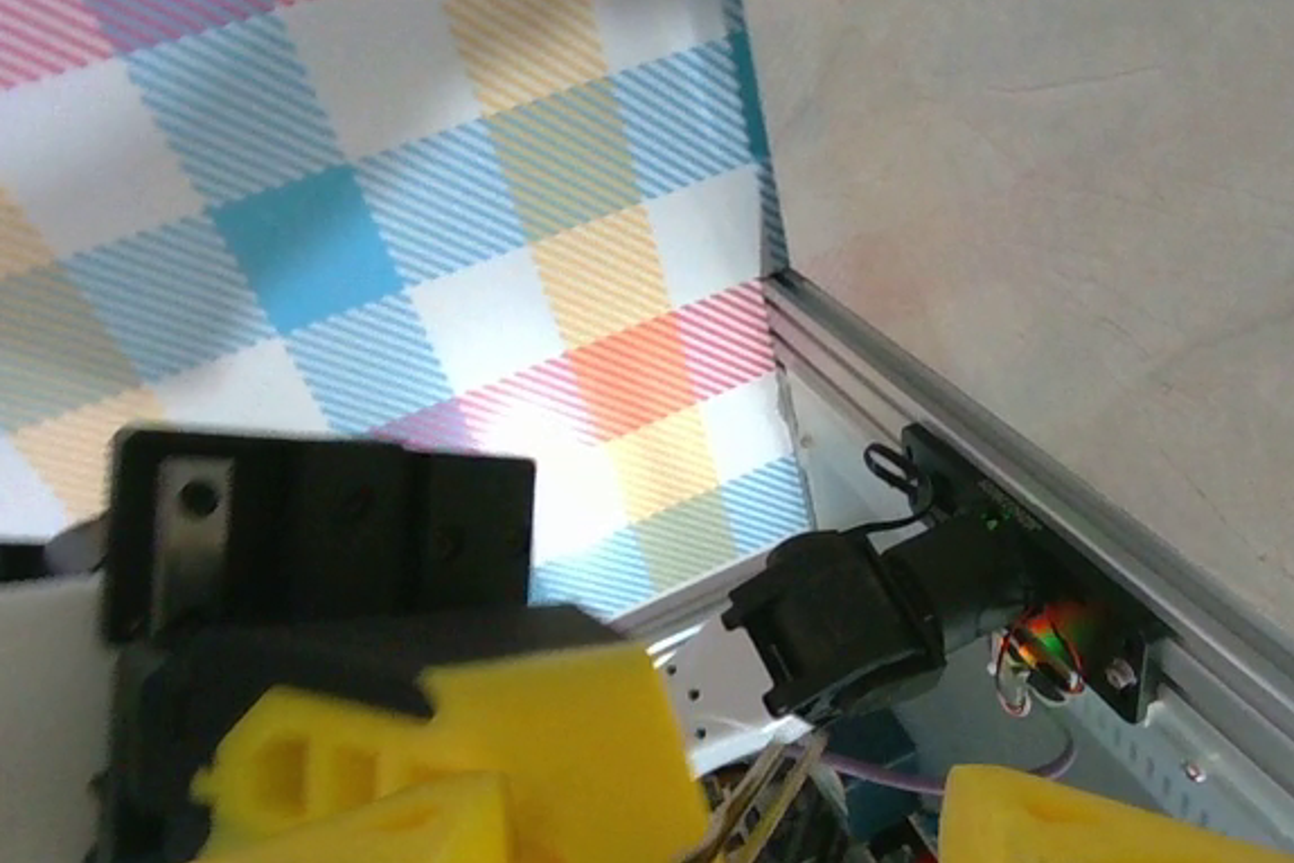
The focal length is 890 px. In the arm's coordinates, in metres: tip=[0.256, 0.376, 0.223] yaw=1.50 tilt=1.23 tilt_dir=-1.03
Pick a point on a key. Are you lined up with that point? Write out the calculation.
Key: pixel (727, 855)
Where the gripper would land if lowered vertically: (725, 812)
Offset right in the picture ≈ 0.002 m
Offset up in the picture ≈ -0.015 m
Picture right, in the arm's axes = (cos(yaw), sin(yaw)) = (cos(1.50), sin(1.50)) = (0.071, 0.997)
Picture up, in the arm's axes = (-sin(yaw), cos(yaw)) = (-0.997, 0.071)
Move = offset right * picture right + offset up * picture up = 0.002 * (0.071, 0.997) + (-0.015) * (-0.997, 0.071) = (0.015, 0.001) m
Target = tip + move = (0.256, 0.376) + (0.015, 0.001) = (0.271, 0.377) m
Length of the move = sqrt(0.015^2 + 0.001^2) = 0.015 m
Lined up (within 0.02 m)? 0.015 < 0.02, so yes
